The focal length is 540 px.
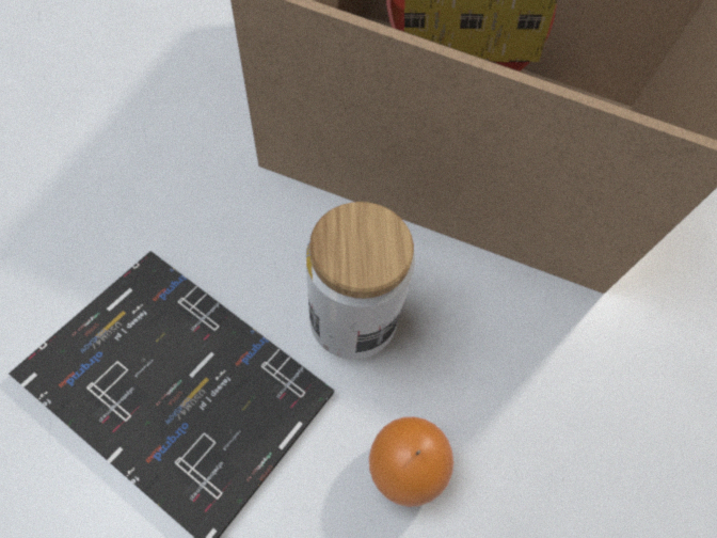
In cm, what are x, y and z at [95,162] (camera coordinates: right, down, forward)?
(-28.0, -11.3, 59.5)

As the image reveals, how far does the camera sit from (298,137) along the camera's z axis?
21.07 inches

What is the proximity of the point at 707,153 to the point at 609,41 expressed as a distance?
32.4 cm

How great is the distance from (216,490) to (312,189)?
314mm

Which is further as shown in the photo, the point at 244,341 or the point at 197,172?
the point at 197,172

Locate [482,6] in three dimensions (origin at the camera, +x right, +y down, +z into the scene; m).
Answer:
(0.107, -0.225, 0.455)

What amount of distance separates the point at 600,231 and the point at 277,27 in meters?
0.327

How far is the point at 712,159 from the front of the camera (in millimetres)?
370

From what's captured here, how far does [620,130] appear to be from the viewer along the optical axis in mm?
382

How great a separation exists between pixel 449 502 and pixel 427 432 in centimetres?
8.0

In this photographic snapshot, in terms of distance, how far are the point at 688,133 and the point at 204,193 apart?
45.4cm

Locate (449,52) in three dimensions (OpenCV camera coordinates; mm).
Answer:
(67, -159, 391)

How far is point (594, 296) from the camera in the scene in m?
0.552

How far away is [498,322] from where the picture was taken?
532 mm

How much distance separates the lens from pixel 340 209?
1.346ft

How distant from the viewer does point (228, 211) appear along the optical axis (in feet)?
1.889

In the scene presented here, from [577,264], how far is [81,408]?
47.1 cm

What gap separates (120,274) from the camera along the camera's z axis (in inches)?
21.07

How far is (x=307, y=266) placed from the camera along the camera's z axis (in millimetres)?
408

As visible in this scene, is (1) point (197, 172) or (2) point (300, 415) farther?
(1) point (197, 172)
